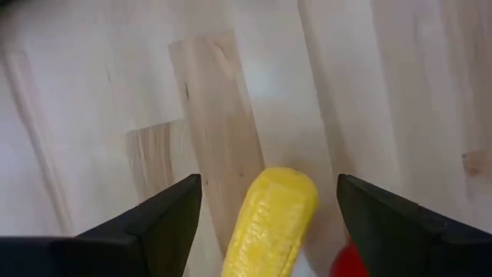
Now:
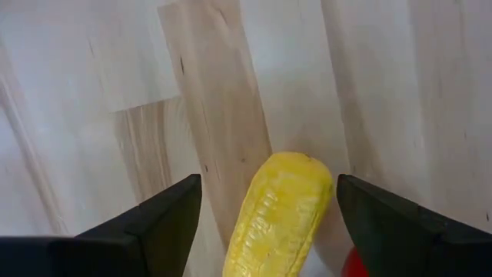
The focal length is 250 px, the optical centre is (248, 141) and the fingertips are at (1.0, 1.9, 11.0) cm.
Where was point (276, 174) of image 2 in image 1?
[268, 186]
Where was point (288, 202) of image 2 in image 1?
[279, 210]
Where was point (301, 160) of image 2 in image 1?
[290, 173]
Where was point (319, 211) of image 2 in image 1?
[306, 218]
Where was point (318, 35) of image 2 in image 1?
[304, 69]
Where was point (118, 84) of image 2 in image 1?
[131, 108]
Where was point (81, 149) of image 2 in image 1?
[95, 165]
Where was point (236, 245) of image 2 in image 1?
[233, 250]
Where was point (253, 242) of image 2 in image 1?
[248, 246]
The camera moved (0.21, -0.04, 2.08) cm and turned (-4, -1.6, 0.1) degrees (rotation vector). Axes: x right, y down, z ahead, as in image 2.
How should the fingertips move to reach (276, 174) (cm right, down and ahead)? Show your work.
In image 1: (268, 186)
Lens distortion: small
Corrected for the turn = (268, 186) rotated by (4, 1.6, -0.1) degrees = (275, 168)
Shift in y = 168 - 174 = -6 px, too small to triangulate
Depth by eye ≈ 11.7 cm
Right of the camera = (x - centre x) × depth / focal length = (276 - 248) × 11.7 / 250 = 1.3 cm
Down from the camera = (y - centre y) × depth / focal length = (174 - 141) × 11.7 / 250 = 1.5 cm
Offset = (right, down, depth) - fingertips = (1.3, 1.5, 11.7) - (1.0, 1.9, 11.0) = (0.3, -0.4, 0.7) cm
If I closed now, would that point be between the fingertips? maybe
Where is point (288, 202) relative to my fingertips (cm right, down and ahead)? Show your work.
In image 1: (279, 210)
Lens distortion: small
Corrected for the turn = (279, 210) rotated by (4, 1.6, -0.1) degrees = (286, 192)
Shift in y = 192 - 202 = -10 px
Pixels from centre = 192 - 141 = 51 px
Depth = (focal length × move down - pixels from centre × move ahead) / shift = (250 × (-0.04) - 51 × 2.08) / (-10) = (-10 - 106.08) / (-10) = -116.08 / (-10) = 11.6 cm
Right of the camera = (x - centre x) × depth / focal length = (288 - 248) × 11.6 / 250 = 1.9 cm
Down from the camera = (y - centre y) × depth / focal length = (202 - 141) × 11.6 / 250 = 2.8 cm
Offset = (right, down, depth) - fingertips = (1.9, 2.8, 11.6) - (1.0, 1.9, 11.0) = (0.9, 0.9, 0.6) cm
If I closed now, would that point be between the fingertips? maybe
